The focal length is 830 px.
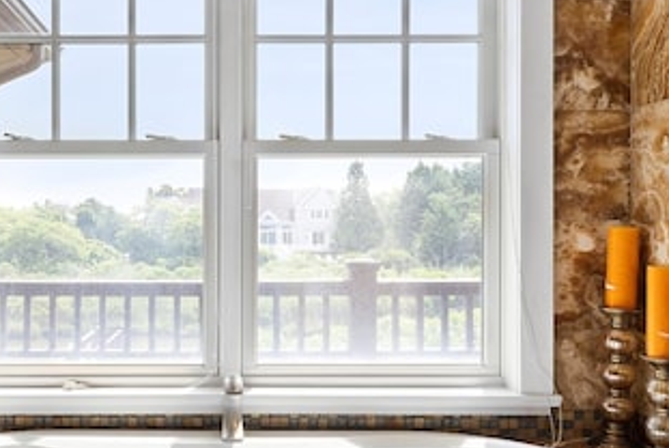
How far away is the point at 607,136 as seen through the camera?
2308 mm

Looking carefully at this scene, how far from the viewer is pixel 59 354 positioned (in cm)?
229

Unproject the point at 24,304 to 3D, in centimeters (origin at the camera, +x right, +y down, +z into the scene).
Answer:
(-88, 23, 228)

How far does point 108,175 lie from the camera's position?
90.2 inches

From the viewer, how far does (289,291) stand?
2342 mm

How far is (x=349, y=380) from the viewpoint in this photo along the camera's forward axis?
2.33 meters

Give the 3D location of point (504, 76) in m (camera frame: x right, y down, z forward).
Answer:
(0.46, -0.41, 2.36)

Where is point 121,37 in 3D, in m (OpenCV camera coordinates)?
(-0.60, -0.52, 2.28)

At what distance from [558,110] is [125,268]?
4.12ft

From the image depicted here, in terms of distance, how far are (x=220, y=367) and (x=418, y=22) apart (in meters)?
1.11

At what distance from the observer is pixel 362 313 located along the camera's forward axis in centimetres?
237

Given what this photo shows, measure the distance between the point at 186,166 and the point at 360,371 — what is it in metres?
0.75

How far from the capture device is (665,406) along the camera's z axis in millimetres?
1975

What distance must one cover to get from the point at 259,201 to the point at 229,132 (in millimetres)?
212

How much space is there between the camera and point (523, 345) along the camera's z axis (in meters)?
2.27

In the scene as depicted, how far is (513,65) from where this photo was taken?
230cm

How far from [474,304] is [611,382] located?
419 millimetres

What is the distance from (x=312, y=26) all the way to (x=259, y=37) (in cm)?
15
